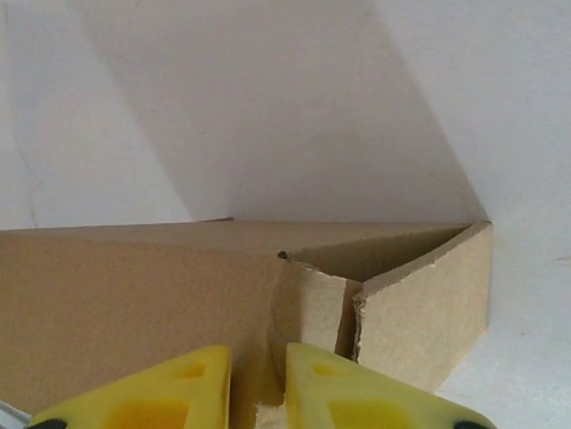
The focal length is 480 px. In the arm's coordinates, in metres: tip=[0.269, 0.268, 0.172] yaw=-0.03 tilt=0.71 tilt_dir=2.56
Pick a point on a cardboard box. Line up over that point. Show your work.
Cardboard box: pixel (38, 317)
Where the gripper would land: (260, 369)
Offset right in the picture ≈ -0.079 m
Offset up in the picture ≈ -0.006 m, ignoring height (the point only appears above the landing spot because of the viewpoint)
Picture right, in the arm's axes = (cos(yaw), sin(yaw)) = (cos(-0.03), sin(-0.03)) = (1.000, -0.030)
Picture up, in the arm's axes = (-sin(yaw), cos(yaw)) = (0.030, 1.000)
Move = offset right * picture right + offset up * picture up = -0.079 * (1.000, -0.030) + (-0.006) * (0.030, 1.000) = (-0.079, -0.004) m
New position = tip + move = (0.269, 0.268) + (-0.079, -0.004) = (0.190, 0.264) m
Distance to move = sqrt((-0.079)^2 + (-0.004)^2) = 0.079 m
Lined up before moving (within 0.02 m)? 0.079 >= 0.02, so no
